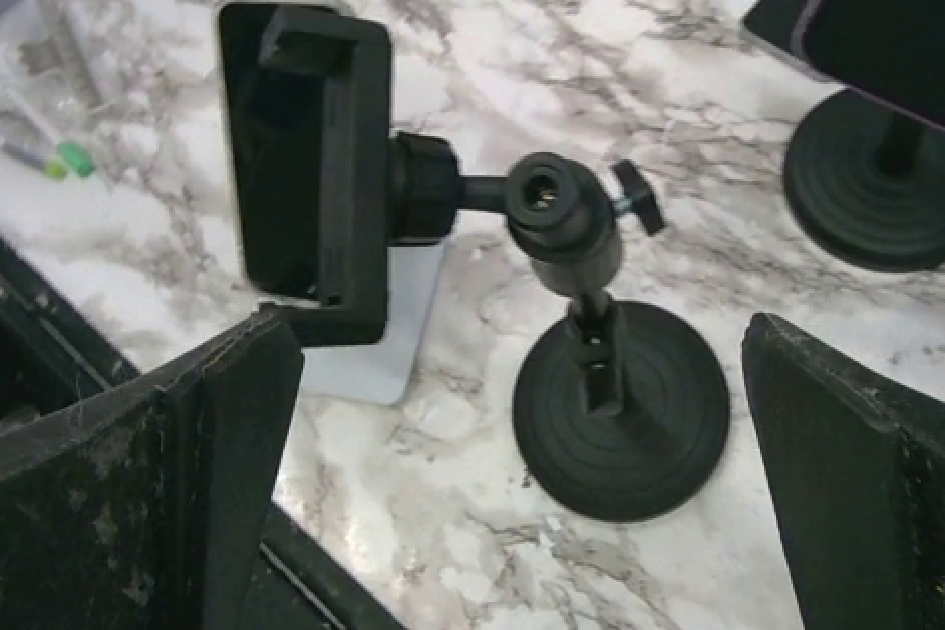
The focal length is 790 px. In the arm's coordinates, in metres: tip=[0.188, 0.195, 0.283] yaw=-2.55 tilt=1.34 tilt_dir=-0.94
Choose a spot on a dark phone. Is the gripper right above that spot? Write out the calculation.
Dark phone: pixel (305, 65)
Going straight down, the gripper lands at: (644, 512)
Offset right in the picture ≈ -0.047 m
Offset up in the picture ≈ 0.066 m
Picture right, in the arm's axes = (cos(yaw), sin(yaw)) = (cos(-2.55), sin(-2.55)) = (-0.830, -0.558)
Picture up, in the arm's axes = (-sin(yaw), cos(yaw)) = (0.558, -0.830)
Move = offset right * picture right + offset up * picture up = -0.047 * (-0.830, -0.558) + 0.066 * (0.558, -0.830) = (0.076, -0.029) m
Goal = tip + move = (0.188, 0.195) + (0.076, -0.029) = (0.264, 0.166) m
Length of the move = sqrt(0.076^2 + (-0.029)^2) = 0.081 m
Lined up (within 0.02 m)? 0.081 >= 0.02, so no
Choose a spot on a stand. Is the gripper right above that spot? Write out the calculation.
Stand: pixel (889, 193)
Going straight down, the gripper lands at: (644, 512)
Offset right in the picture ≈ 0.141 m
Offset up in the picture ≈ 0.152 m
Picture right, in the arm's axes = (cos(yaw), sin(yaw)) = (cos(-2.55), sin(-2.55)) = (-0.830, -0.558)
Picture up, in the arm's axes = (-sin(yaw), cos(yaw)) = (0.558, -0.830)
Move = offset right * picture right + offset up * picture up = 0.141 * (-0.830, -0.558) + 0.152 * (0.558, -0.830) = (-0.032, -0.205) m
Goal = tip + move = (0.188, 0.195) + (-0.032, -0.205) = (0.156, -0.010) m
Length of the move = sqrt((-0.032)^2 + (-0.205)^2) = 0.207 m
Lined up (within 0.02 m)? 0.207 >= 0.02, so no
